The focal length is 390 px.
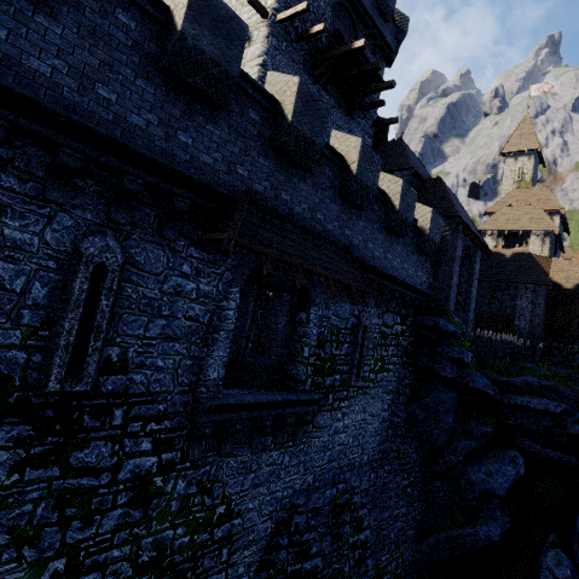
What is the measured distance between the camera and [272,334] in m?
11.2

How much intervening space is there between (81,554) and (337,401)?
7.89 m

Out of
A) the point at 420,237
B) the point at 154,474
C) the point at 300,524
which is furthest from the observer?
the point at 420,237

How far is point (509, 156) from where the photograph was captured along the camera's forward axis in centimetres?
4112

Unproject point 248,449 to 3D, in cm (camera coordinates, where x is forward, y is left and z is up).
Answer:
(1015, 100, -405)

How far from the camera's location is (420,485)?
1747 cm

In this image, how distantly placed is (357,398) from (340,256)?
5.70 metres

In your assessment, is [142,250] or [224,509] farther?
[224,509]

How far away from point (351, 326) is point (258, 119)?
24.5 feet

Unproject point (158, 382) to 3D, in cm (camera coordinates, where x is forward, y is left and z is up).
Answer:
(812, 258, -186)

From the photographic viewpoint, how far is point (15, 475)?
21.2ft

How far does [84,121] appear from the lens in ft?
20.4

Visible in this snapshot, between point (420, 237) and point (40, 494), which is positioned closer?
point (40, 494)

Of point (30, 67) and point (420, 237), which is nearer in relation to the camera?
point (30, 67)

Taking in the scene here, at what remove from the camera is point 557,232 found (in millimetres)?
31203

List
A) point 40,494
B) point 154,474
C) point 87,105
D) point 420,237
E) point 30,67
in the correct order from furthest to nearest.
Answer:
point 420,237 → point 154,474 → point 40,494 → point 87,105 → point 30,67

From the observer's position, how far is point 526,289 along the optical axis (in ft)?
88.1

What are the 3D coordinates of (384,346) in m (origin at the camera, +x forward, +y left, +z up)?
(15.40, -3.89, -2.27)

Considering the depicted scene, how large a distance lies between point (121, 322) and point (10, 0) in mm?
4993

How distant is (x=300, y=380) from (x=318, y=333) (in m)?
1.56

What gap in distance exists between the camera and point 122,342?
24.6 feet

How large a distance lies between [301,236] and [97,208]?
475 centimetres

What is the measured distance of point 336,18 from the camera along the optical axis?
67.2 ft
